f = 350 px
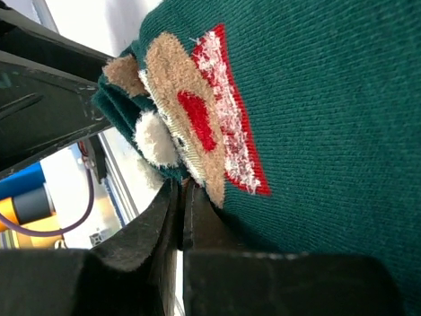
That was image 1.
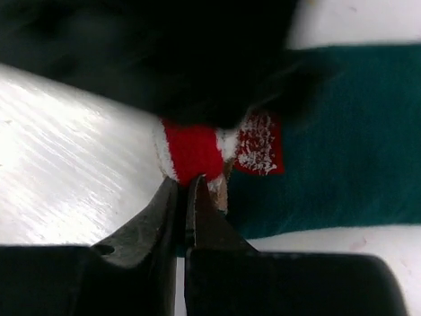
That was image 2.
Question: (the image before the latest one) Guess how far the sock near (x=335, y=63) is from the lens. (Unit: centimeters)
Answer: 5.5 cm

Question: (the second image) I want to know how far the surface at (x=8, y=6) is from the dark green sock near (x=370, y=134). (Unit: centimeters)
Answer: 15.3 cm

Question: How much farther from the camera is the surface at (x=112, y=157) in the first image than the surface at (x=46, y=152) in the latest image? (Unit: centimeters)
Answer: 19.2 cm

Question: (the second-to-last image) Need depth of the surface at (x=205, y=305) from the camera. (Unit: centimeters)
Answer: 3.1 cm

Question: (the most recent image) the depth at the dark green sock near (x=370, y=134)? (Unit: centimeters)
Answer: 16.6 cm

